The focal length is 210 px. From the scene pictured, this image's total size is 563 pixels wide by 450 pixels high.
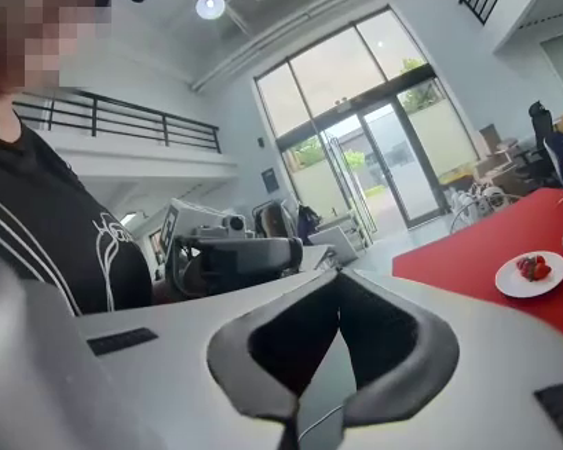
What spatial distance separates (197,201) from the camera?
4.873 metres

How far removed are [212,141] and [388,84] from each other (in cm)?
372.2

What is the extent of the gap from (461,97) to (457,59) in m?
0.703

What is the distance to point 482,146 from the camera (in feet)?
6.759

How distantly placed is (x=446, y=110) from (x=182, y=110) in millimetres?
4973

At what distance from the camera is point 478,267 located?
38.2cm

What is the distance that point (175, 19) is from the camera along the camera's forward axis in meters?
2.832

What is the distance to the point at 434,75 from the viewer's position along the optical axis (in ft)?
7.378

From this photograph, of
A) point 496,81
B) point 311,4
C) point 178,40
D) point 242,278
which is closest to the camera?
point 242,278

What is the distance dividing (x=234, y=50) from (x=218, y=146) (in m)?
2.107

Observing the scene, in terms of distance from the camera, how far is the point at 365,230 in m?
3.551

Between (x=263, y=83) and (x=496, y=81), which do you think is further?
(x=263, y=83)

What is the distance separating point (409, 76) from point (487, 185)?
7.593 feet

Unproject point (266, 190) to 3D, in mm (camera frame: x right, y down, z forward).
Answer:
(-300, -645, 4036)

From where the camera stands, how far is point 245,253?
0.181 meters

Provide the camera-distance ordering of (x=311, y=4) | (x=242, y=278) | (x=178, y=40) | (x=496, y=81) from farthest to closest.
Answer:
(x=178, y=40) → (x=311, y=4) → (x=496, y=81) → (x=242, y=278)

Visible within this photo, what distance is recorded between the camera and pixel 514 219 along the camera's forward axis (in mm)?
409

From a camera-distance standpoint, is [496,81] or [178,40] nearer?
[496,81]

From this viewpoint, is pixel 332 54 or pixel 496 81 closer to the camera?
pixel 496 81

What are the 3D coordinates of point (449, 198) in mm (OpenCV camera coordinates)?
(2653, -291, 2624)

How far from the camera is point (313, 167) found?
3.801 meters

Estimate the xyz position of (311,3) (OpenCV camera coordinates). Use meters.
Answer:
(0.258, -3.960, 2.441)

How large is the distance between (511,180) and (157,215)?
18.944 feet
